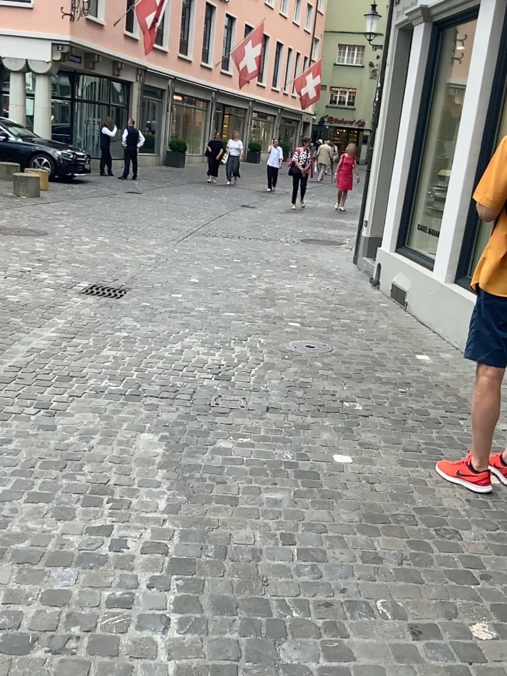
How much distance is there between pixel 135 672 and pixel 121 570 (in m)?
0.49

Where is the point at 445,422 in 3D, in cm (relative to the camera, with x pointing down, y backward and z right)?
(45, -403, 103)

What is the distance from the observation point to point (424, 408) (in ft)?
13.8

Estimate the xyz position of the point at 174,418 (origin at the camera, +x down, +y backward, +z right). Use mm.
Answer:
(409, -3770, -398)

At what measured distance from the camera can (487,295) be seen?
3104 millimetres

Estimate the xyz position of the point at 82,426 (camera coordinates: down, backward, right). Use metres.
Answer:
(0.42, -3.58, -0.82)

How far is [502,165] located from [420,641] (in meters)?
1.81

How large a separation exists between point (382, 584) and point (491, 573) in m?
0.41

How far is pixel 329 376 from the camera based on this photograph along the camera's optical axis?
4.64 m

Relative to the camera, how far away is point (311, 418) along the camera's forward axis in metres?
3.91

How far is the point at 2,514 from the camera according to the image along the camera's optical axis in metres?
2.67

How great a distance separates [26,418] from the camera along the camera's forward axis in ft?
11.8

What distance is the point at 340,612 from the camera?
2269 mm

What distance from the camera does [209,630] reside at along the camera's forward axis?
2.14m

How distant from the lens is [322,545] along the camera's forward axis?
2.65 metres

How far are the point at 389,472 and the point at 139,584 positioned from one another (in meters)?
1.40
